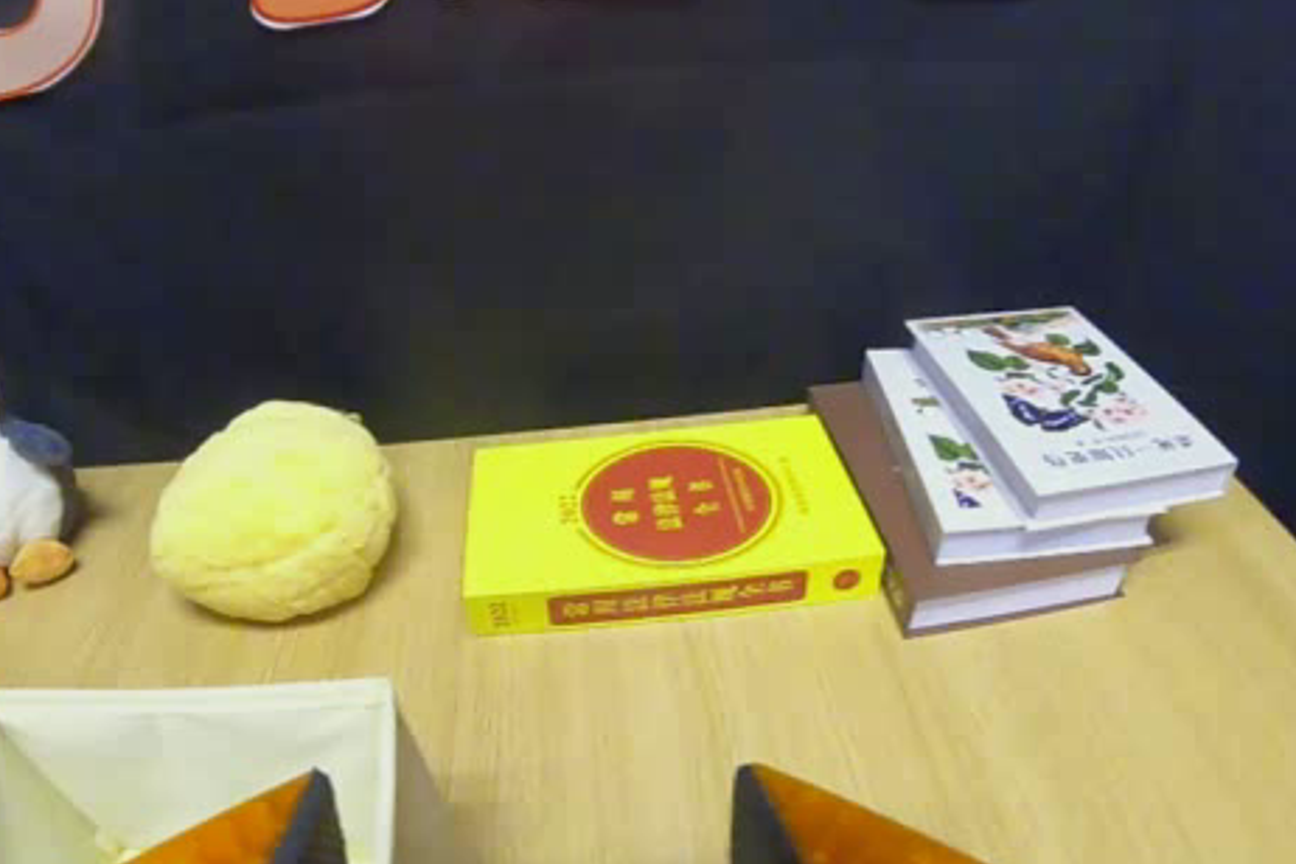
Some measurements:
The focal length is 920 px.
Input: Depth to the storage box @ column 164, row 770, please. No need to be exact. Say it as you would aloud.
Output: thirteen inches
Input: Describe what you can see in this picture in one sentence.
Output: A wooden table against a dark backdrop holds a round yellow plush object, a thick yellow book with a red circle, a stack of books, part of a white plush toy with orange feet, and a pale fabric bin, with two orange-and-black gripper fingers in front.
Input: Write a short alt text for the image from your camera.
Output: A robot gripper faces a wooden table with books, soft toys and a pale bin.
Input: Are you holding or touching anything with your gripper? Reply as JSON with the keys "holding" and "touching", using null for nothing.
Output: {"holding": null, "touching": null}
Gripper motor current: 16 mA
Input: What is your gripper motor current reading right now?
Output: 16 mA
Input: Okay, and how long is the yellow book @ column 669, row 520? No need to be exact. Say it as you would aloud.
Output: ten inches
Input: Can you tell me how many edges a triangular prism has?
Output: Nine edges
